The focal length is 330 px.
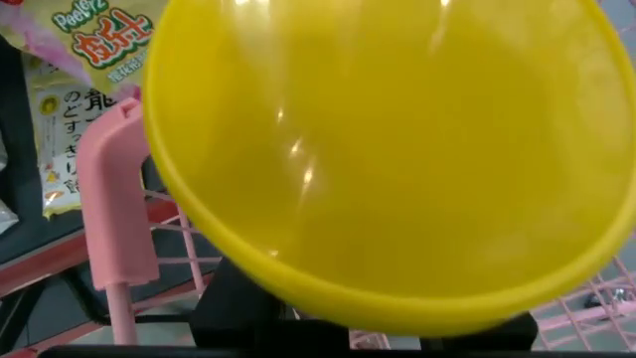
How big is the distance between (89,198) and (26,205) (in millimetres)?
375

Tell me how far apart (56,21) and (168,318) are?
77.7 cm

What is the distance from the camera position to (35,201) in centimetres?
40.7

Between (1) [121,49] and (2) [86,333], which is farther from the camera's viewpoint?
(2) [86,333]

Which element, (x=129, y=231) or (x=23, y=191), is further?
(x=23, y=191)

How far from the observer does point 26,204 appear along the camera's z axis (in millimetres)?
408

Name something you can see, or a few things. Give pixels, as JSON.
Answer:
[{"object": "yellow lid", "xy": [398, 149]}]

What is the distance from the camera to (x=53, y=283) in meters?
0.828

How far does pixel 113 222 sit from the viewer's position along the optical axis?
0.470ft

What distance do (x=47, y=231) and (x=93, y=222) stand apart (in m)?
0.351

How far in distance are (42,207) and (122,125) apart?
364mm

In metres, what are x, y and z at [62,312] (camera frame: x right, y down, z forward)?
(-0.640, 0.328, 0.817)

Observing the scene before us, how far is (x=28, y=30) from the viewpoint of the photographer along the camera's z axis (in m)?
0.264

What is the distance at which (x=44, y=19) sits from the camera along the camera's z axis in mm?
258

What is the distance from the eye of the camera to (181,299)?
0.839 m

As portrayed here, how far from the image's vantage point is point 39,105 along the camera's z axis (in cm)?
40.1

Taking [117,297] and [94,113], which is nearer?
[117,297]

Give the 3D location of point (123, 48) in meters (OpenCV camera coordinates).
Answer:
(-0.169, -0.118, 0.283)
